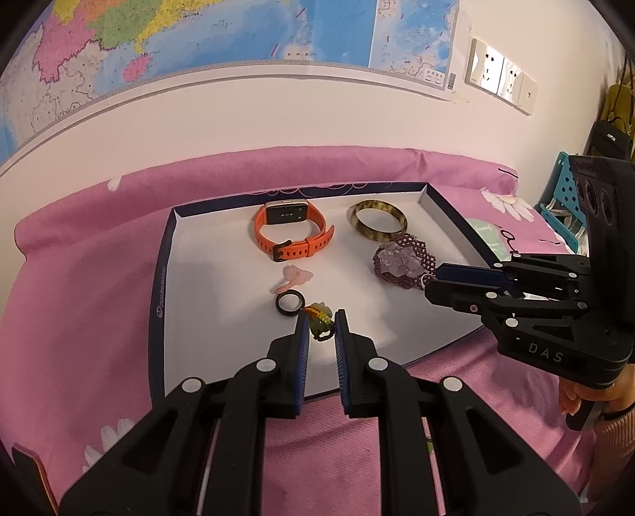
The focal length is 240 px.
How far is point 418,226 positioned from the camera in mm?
262

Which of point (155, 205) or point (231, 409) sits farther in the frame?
point (155, 205)

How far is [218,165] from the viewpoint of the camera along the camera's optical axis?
0.843 ft

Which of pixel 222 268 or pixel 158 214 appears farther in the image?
pixel 158 214

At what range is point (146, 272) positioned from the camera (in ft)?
0.59

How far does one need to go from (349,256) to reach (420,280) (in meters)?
0.07

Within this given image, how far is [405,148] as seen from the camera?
13.14 inches

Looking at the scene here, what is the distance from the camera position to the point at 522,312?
9.4 cm

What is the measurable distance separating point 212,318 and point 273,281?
0.184 feet

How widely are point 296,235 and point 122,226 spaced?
19.6cm

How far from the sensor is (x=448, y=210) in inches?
10.04

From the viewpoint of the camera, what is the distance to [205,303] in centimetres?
16.9

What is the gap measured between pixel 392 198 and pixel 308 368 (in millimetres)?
216

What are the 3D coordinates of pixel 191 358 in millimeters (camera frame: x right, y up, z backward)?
(-87, -70, -139)

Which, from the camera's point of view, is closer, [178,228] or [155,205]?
[178,228]

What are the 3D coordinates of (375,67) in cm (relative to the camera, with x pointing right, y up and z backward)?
(6.9, 23.6, -23.3)

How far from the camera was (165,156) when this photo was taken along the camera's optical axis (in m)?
0.24
